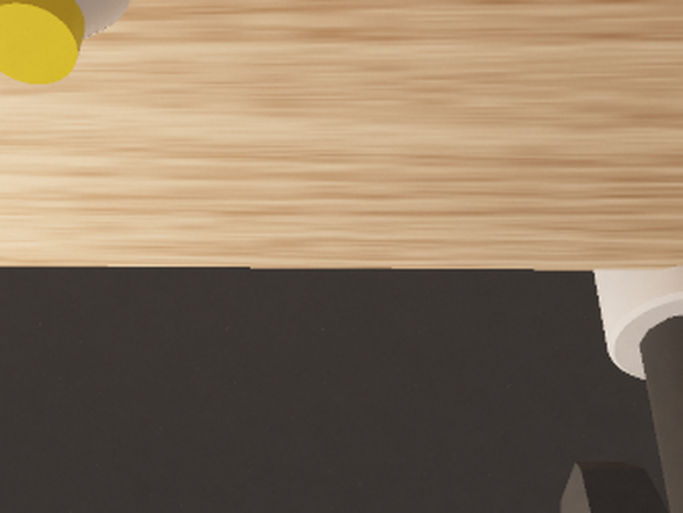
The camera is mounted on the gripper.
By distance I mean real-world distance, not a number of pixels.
The distance separating the point at (571, 378) and the point at (593, 46) is roughly 1.65 m.
The depth of the point at (515, 278) is 1.81 m.
The vector from the point at (197, 345) to the point at (46, 109) has a length of 1.52 m.
In camera coordinates, the point at (593, 46) has a depth of 0.46 m.
The point at (351, 319) has a depth from the camera of 1.91 m.
Measured from the camera, the point at (571, 378) is 2.04 m away.
Measured from the camera, the closer of the point at (197, 345) and the point at (46, 109) is the point at (46, 109).
